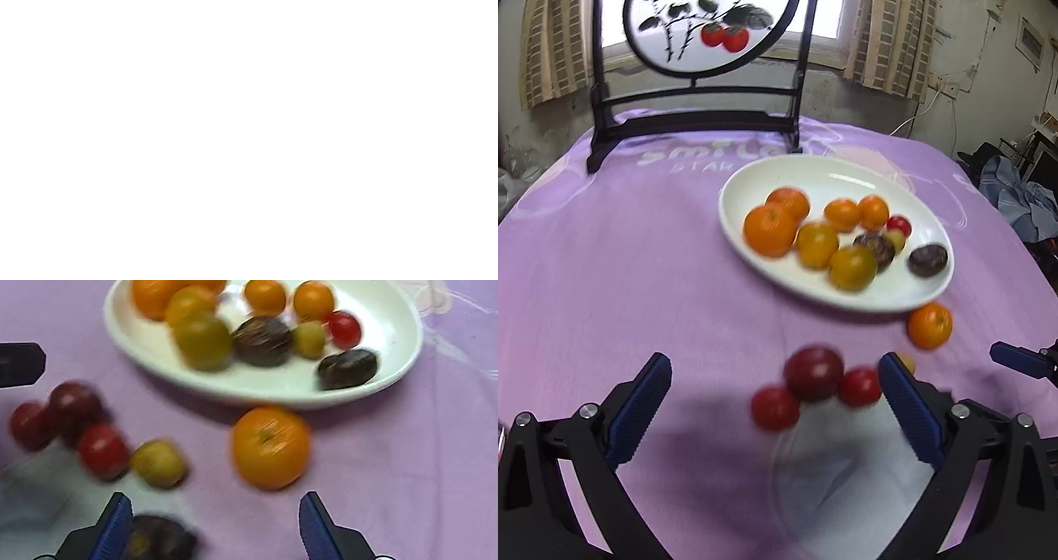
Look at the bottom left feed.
- Which has the larger depth value, the white oval plate at 380,300 or the dark red fruit at 74,404?
- The white oval plate is farther.
- Which has the larger depth value, the yellow-green fruit at 160,462 or the dark passion fruit at 153,558?
- The yellow-green fruit is farther.
- Please work out how wide the yellow-green fruit at 160,462 is. Measure in inches. Roughly is fine.
- I'd estimate 1 in.
